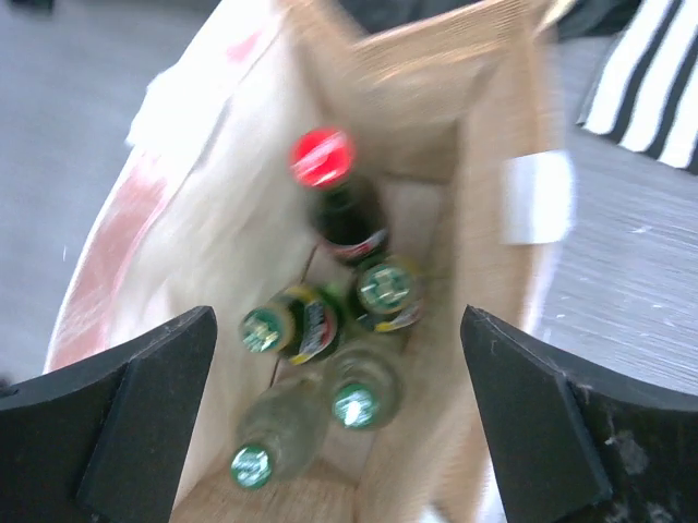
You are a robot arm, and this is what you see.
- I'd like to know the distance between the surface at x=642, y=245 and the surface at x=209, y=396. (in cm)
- 40.4 centimeters
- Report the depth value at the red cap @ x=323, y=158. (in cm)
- 18.8 centimeters
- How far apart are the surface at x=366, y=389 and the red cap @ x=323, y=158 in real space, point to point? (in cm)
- 13.8 centimeters
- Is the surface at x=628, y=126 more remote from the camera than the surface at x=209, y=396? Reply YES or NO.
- YES
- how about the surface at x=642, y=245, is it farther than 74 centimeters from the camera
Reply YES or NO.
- NO
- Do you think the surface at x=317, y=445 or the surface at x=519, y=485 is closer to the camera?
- the surface at x=519, y=485
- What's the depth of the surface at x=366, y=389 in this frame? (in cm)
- 25.3 centimeters
